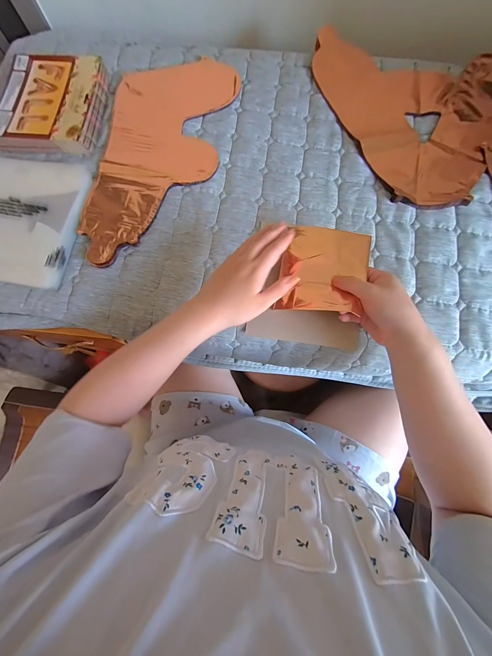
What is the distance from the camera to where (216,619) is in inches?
6.57

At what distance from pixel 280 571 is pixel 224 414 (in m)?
0.39

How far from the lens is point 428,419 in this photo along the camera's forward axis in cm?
32.3

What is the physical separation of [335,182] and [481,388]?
1.759 feet

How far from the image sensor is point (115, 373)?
33.6cm

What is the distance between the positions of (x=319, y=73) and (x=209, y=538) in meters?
0.74

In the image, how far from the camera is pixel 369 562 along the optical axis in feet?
0.69

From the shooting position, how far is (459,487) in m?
0.31

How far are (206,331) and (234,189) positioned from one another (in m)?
0.28

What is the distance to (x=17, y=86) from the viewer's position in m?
0.49

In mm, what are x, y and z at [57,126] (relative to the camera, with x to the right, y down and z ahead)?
(-326, -349, 459)

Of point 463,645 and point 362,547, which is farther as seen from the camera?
point 362,547

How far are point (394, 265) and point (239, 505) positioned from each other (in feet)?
1.28

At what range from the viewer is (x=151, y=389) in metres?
0.37

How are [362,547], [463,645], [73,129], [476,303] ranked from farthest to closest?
[73,129]
[476,303]
[362,547]
[463,645]

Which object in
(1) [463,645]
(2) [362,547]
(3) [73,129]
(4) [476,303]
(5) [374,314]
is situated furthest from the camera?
(3) [73,129]

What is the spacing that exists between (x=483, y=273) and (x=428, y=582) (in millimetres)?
417

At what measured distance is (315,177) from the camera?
46.3 cm

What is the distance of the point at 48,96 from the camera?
0.48 metres

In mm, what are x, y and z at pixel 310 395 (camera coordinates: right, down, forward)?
(259, 269, 1065)

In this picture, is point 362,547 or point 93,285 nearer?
point 362,547

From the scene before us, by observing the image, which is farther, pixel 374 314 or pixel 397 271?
pixel 397 271

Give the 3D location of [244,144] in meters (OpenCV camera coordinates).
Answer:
(-0.003, -0.333, 0.483)
